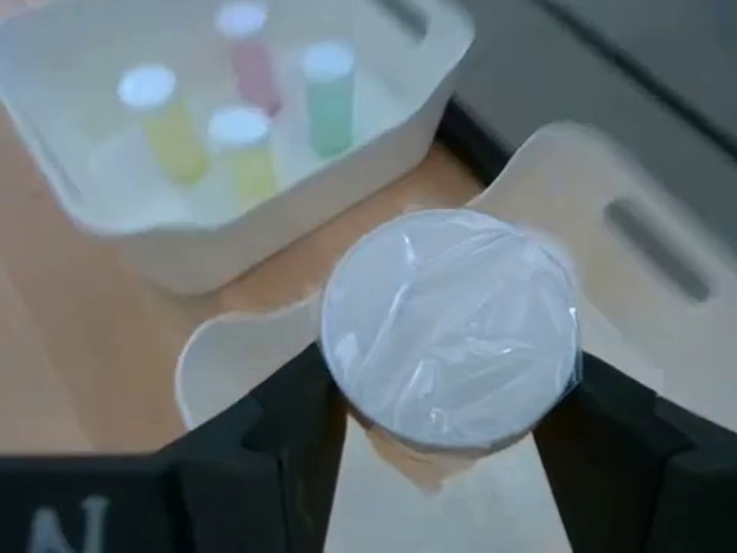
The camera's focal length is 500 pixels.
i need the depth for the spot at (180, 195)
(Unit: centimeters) It's 26.6 cm away.
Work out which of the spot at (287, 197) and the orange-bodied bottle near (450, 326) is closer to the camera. The orange-bodied bottle near (450, 326).
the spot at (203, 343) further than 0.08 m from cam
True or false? true
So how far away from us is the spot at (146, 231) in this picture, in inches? Looks like 7.1 in.
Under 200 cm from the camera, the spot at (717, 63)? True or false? true
